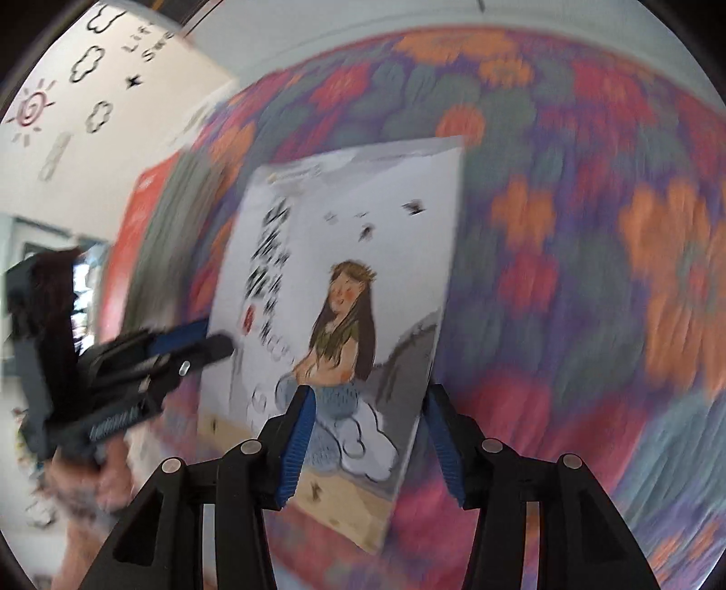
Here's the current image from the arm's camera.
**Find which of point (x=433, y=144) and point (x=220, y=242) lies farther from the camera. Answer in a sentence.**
Point (x=220, y=242) is further away.

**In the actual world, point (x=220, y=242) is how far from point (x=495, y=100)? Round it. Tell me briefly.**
Roughly 10 inches.

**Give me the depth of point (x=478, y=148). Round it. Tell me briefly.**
Maybe 5 inches.

